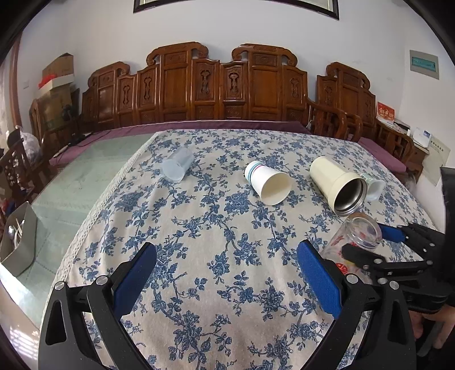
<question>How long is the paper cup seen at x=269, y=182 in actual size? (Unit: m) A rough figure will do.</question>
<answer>It's 0.10 metres long.</answer>
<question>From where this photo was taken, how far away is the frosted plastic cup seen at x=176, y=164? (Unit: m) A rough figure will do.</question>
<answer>Estimated at 0.37 metres.</answer>
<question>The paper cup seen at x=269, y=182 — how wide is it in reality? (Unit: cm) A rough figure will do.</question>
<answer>Around 6 centimetres, I'd say.</answer>
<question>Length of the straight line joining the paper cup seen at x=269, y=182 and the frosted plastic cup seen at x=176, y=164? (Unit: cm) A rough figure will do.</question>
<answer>Estimated: 20 centimetres.</answer>
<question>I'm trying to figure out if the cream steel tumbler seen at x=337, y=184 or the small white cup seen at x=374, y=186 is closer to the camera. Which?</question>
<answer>Looks like the cream steel tumbler.</answer>
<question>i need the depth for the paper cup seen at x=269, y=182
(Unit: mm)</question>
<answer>The depth is 306 millimetres.</answer>
